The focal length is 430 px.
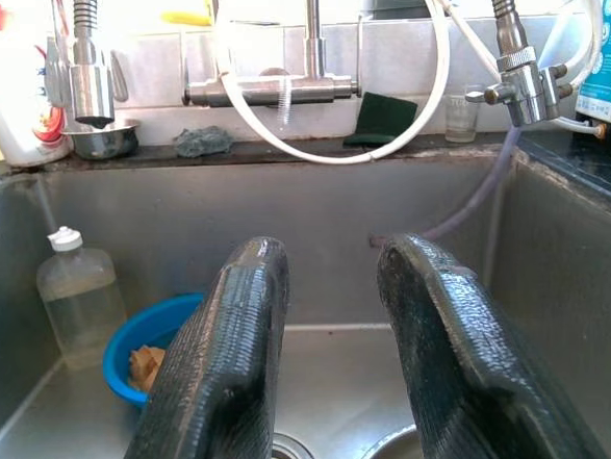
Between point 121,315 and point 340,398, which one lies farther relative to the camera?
point 121,315

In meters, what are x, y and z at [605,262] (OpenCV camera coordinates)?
(0.208, 0.023, 0.288)

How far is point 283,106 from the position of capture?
0.410 metres

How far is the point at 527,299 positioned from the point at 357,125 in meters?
0.261

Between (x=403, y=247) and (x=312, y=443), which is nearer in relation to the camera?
(x=403, y=247)

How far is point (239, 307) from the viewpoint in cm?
6.7

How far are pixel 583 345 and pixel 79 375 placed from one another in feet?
1.664

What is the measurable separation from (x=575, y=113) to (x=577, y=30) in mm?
83

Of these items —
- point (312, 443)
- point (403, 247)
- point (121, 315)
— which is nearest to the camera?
point (403, 247)

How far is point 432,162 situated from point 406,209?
0.059 m

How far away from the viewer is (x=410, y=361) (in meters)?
0.083

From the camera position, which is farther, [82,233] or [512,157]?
[82,233]

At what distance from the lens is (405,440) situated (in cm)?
35.5

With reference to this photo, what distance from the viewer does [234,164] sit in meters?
0.455

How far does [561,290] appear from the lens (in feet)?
1.123

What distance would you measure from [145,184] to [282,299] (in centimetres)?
42.7

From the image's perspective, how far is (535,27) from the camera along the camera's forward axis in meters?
0.431

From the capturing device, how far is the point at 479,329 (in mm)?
62

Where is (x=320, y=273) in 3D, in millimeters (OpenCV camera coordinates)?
(18, 53, 509)

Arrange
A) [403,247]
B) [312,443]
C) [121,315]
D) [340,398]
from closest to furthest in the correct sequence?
[403,247], [312,443], [340,398], [121,315]

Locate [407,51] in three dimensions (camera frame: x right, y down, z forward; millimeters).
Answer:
(113, -198, 459)

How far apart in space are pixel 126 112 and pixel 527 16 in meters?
0.462

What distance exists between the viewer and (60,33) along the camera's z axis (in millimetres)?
452
